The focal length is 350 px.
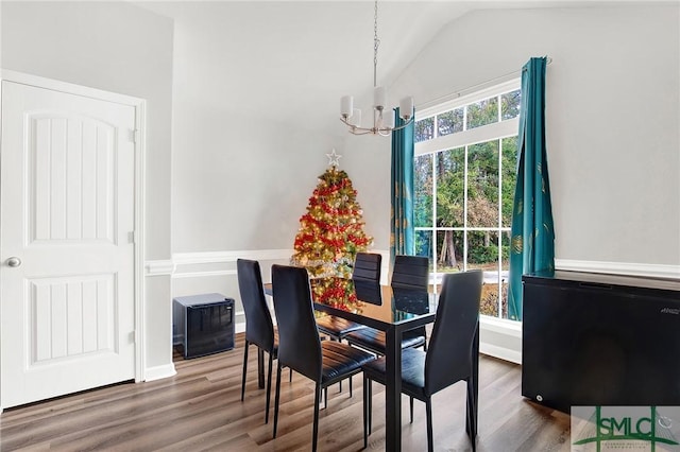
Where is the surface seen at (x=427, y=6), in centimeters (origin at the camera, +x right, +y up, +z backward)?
(88, 220, -353)

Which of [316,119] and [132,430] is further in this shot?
[316,119]

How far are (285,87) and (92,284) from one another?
9.18ft

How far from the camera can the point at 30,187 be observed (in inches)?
95.4

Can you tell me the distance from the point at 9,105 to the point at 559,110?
409 centimetres

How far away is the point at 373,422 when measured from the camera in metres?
2.26

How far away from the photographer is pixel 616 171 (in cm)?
265

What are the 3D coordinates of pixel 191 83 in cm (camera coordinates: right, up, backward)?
(-156, 150, -369)

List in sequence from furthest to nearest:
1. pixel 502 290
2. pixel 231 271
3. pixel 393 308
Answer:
pixel 231 271 → pixel 502 290 → pixel 393 308

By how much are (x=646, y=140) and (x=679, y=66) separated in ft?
1.64

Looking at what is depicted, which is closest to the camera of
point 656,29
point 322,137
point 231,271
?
point 656,29

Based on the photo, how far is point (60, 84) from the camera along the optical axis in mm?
2486

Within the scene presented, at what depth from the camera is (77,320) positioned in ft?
8.48

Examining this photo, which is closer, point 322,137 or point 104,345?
point 104,345

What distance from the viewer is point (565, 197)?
2912 mm

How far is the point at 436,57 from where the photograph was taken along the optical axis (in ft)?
12.9

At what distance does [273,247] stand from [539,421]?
11.0 feet

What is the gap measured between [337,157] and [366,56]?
1432mm

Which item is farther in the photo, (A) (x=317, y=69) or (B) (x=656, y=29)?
(A) (x=317, y=69)

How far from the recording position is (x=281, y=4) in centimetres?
312

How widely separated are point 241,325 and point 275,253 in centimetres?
99

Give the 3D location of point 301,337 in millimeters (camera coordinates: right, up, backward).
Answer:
(-215, -621, -1947)

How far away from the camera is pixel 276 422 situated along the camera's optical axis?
6.98ft
